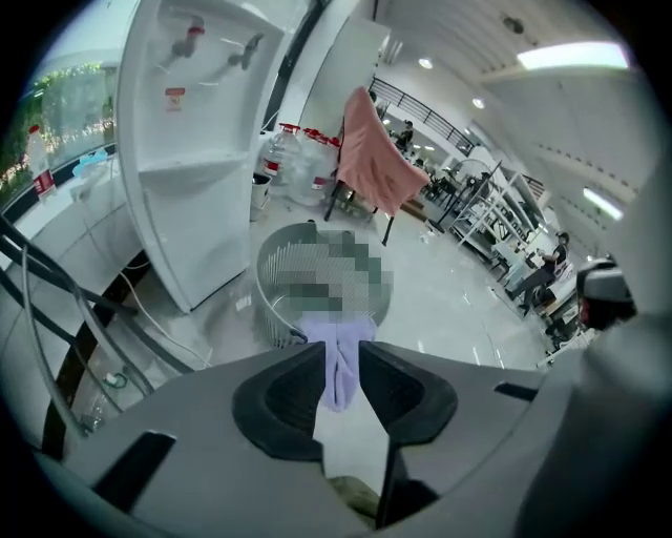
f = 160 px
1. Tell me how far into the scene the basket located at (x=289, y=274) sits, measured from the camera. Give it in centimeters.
55.6
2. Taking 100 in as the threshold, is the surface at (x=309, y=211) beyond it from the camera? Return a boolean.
false
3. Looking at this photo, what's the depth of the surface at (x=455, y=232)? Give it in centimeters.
305.5
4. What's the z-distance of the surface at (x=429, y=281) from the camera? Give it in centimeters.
116.4
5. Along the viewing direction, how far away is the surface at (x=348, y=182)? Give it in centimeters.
94.1
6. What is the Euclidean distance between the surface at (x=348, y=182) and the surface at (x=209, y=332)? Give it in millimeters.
1035
